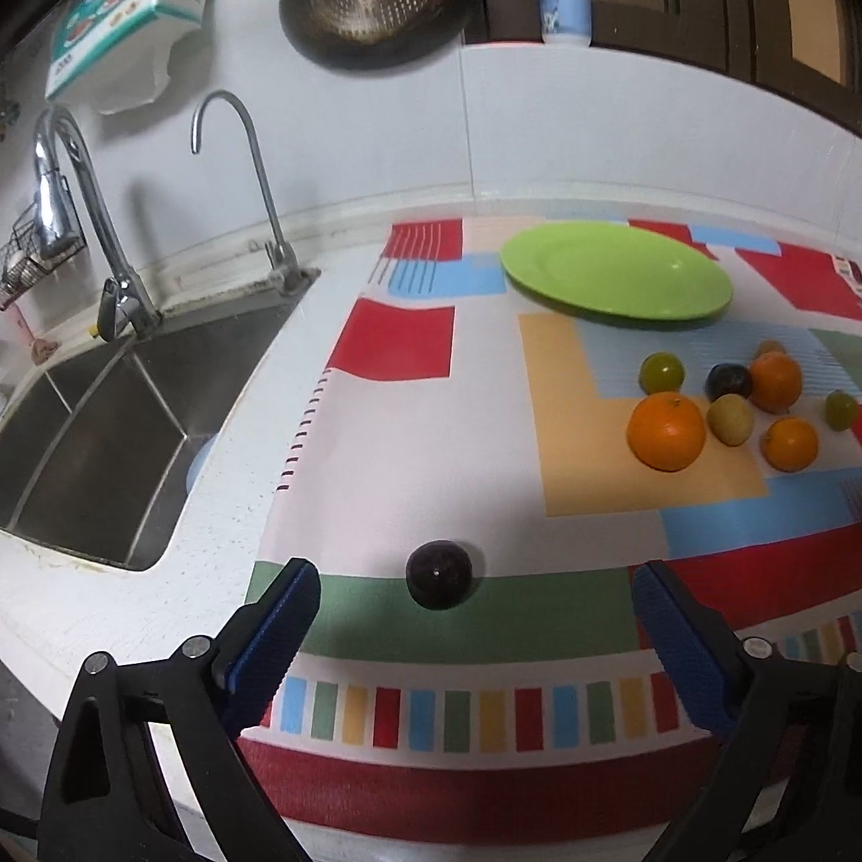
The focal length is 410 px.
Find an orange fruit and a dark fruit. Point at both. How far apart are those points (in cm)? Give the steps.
Orange fruit: pixel (666, 426), depth ≈ 17.9 cm
Dark fruit: pixel (441, 567), depth ≈ 14.8 cm
Gap across the image ≈ 11.7 cm
Depth gap = 17.9 − 14.8 = 3.1 cm
Total distance = √(gap across the image² + depth gap²) = √(11.7² + 3.1²) = 12.1 cm
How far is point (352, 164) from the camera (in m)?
0.391
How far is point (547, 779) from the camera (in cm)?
10.9
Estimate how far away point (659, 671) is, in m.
0.131
